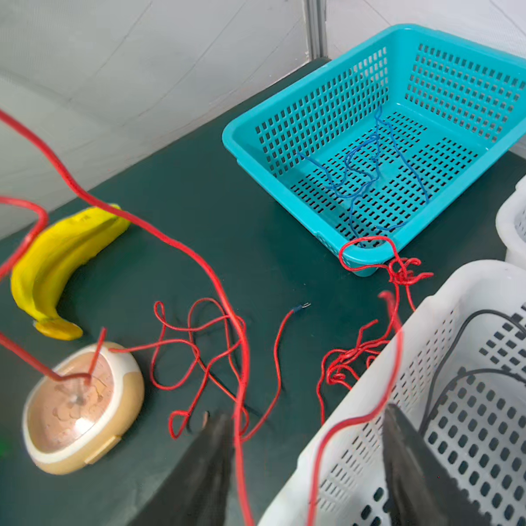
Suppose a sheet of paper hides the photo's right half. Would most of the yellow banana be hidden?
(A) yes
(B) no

(B)

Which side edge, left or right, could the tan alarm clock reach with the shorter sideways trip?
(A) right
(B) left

(B)

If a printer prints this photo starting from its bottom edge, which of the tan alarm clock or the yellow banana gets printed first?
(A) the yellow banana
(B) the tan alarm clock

(B)

